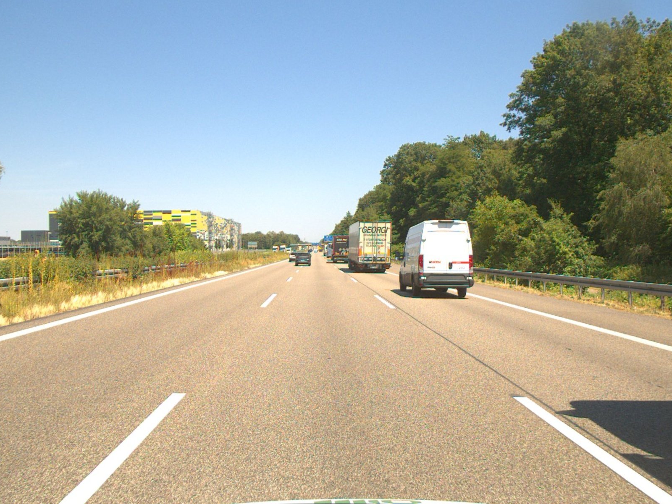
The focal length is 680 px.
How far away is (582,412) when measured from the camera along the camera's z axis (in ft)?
22.4

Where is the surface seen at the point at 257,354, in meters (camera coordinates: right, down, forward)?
(-1.21, 1.51, 10.46)

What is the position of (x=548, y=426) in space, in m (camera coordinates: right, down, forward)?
(1.93, 1.51, 6.16)

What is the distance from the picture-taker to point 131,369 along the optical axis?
8.98 meters

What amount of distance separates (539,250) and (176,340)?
27028 mm

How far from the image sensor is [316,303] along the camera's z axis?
21448 mm

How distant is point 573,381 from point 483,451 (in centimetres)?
345

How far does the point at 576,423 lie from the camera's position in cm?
636

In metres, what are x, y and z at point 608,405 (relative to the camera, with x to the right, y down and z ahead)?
(2.86, 1.54, 7.13)

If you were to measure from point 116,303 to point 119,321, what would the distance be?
221 inches

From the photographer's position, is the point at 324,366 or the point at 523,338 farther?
the point at 523,338

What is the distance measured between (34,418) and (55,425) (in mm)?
530

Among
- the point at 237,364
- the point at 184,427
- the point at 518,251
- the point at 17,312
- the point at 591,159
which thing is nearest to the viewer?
the point at 184,427

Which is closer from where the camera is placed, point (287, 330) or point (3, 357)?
point (3, 357)

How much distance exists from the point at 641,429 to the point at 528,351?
4921 mm

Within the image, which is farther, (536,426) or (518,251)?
(518,251)

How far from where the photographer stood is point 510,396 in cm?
751

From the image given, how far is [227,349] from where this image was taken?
1103 cm

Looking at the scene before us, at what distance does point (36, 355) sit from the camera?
10177mm

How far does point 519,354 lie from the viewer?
10.7 meters

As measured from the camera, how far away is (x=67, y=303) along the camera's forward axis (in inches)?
729

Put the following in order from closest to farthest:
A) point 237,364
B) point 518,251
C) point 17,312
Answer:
1. point 237,364
2. point 17,312
3. point 518,251

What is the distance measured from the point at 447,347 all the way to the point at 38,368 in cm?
627
